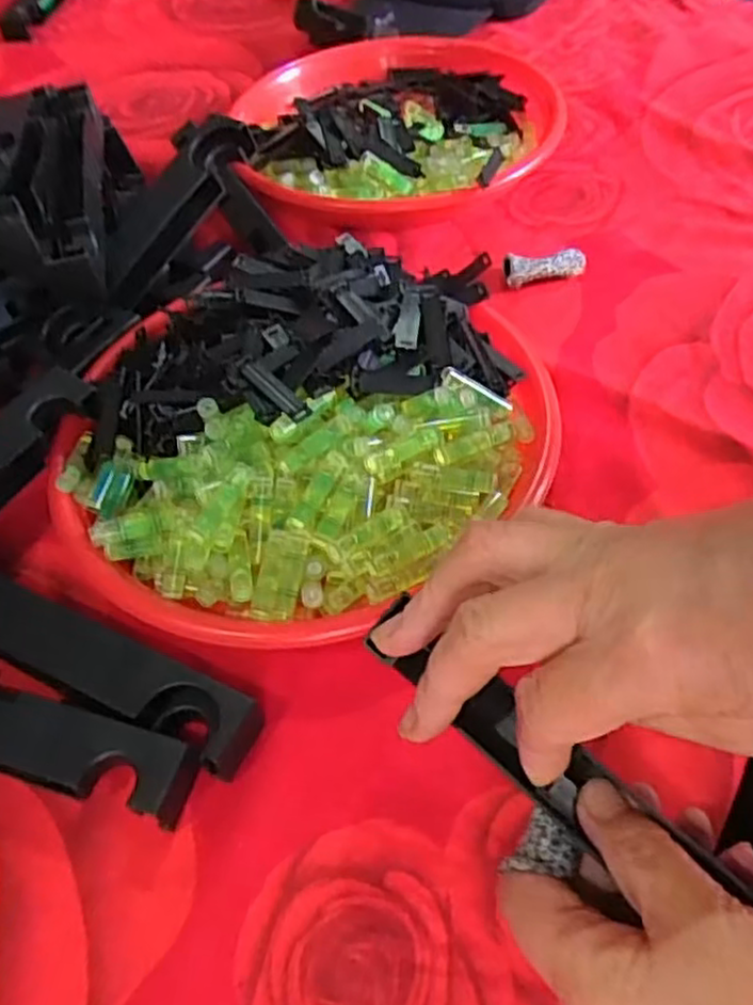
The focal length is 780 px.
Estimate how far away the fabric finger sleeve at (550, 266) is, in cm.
49.1
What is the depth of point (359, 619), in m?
0.360
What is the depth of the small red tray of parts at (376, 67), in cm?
58.8
